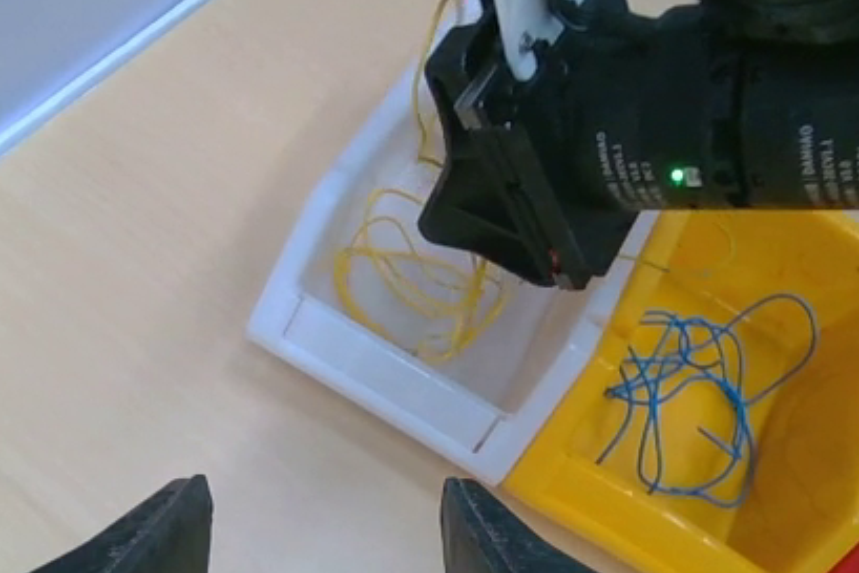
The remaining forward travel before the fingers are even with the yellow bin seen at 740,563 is 6.9 centimeters.
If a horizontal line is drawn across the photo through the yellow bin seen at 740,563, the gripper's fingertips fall above it.
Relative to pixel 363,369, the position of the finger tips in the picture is lower.
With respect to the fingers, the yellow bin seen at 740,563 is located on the right.
